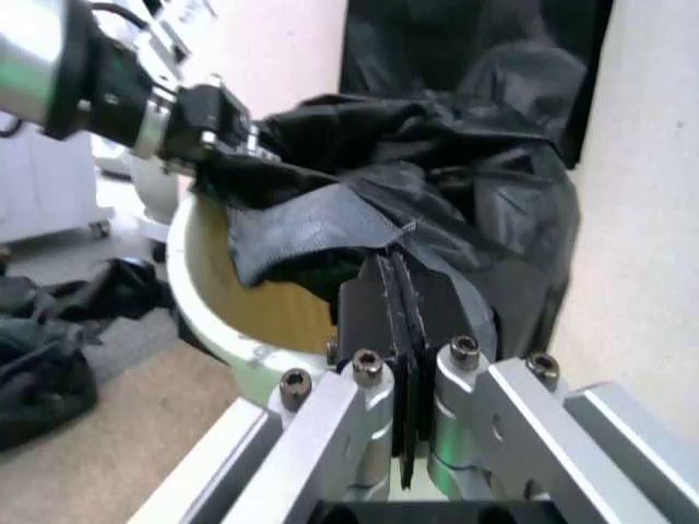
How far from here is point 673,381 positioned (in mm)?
393

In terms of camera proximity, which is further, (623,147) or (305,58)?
(305,58)

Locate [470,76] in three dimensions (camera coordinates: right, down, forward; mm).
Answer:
(151, -170, 427)

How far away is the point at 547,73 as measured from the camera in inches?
14.15

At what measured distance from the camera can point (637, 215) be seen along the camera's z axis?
0.38m

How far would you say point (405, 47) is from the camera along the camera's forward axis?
448 mm

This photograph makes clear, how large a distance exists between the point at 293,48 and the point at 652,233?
1.652ft

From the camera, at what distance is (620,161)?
38.1 cm

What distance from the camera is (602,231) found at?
401mm

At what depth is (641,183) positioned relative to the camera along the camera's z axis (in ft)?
1.23

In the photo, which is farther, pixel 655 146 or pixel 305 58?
pixel 305 58

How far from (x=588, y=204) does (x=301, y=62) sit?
1.375 ft

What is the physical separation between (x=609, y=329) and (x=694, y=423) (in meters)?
0.11

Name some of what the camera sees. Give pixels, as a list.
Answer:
- trash bin (235, 318)
- garbage bag (437, 186)

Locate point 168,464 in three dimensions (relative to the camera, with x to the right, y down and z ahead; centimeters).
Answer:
(-27.8, 23.5, 55.2)

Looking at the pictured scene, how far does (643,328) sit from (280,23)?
22.78 inches

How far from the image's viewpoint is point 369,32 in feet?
1.48
